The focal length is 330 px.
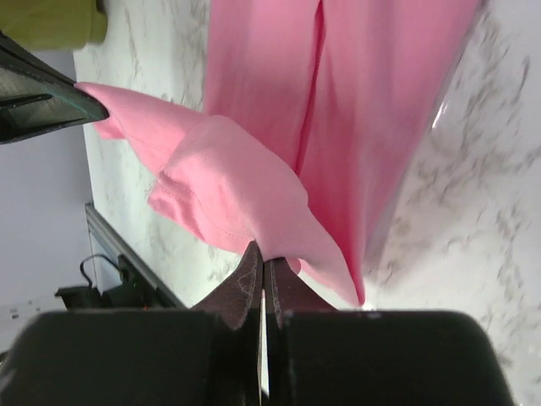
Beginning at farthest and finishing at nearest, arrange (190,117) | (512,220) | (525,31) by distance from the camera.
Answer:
1. (190,117)
2. (512,220)
3. (525,31)

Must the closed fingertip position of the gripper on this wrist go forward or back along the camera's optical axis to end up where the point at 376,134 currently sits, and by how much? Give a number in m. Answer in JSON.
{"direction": "forward", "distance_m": 0.062}

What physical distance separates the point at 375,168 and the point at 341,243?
59 millimetres

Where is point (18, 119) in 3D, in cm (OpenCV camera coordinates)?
(-17.9, -6.0, 23.2)

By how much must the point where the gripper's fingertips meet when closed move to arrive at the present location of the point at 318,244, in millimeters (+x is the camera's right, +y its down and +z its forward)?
(25, -2, 5)

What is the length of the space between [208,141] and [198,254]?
291 millimetres

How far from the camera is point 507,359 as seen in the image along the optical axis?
0.19m

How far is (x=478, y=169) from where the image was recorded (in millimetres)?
181

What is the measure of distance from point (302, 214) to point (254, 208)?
0.02 meters

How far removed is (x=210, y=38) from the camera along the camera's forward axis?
30.8 centimetres

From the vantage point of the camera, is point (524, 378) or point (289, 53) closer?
point (524, 378)

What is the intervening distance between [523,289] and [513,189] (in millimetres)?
57

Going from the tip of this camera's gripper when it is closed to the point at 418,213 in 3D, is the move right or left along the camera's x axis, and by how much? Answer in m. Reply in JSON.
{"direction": "right", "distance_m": 0.098}

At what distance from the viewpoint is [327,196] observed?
0.24 m

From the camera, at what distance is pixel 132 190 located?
55.7 centimetres

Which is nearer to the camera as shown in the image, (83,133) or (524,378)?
(524,378)

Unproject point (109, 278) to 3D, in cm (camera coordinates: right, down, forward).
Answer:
(-38.8, 18.2, 79.8)

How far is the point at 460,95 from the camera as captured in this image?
17.9 cm

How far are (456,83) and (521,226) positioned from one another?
84mm

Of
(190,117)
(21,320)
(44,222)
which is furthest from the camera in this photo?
(44,222)

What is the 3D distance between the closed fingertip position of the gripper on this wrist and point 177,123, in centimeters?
11.0

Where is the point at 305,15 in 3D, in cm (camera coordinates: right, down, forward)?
(2.6, -13.2, 23.1)

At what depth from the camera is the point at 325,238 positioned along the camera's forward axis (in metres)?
0.16

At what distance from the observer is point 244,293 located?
88mm

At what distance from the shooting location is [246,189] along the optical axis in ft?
0.50

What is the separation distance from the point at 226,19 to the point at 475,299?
289mm

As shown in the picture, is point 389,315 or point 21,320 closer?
point 389,315
